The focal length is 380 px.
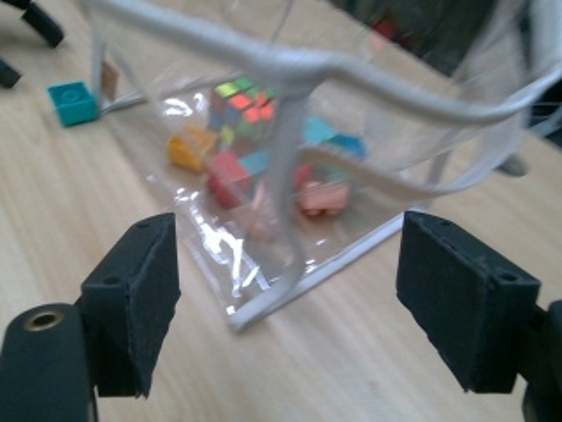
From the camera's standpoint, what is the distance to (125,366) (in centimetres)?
6.7

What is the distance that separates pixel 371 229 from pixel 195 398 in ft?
0.601

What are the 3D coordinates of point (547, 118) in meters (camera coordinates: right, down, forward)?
(1.172, -0.408, 1.762)

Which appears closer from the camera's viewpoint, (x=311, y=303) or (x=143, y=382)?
(x=143, y=382)

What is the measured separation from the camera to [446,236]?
8.6 cm

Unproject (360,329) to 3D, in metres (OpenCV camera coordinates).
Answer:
(0.053, 0.079, 0.259)

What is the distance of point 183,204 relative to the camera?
294 mm

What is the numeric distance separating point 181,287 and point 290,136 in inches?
6.66

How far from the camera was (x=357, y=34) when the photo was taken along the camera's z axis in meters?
0.555

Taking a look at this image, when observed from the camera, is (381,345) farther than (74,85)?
No

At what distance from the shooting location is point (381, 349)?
0.253 metres

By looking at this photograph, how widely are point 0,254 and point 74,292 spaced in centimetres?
5.8

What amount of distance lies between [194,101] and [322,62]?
0.305 meters

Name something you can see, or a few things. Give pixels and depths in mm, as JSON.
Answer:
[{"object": "cube", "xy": [244, 106], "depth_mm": 293}, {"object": "bag", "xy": [341, 71], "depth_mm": 103}]

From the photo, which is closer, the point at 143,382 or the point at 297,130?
the point at 143,382

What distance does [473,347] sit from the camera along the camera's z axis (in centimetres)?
7.4

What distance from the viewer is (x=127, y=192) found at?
0.290 meters

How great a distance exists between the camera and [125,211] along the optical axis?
27.9 centimetres
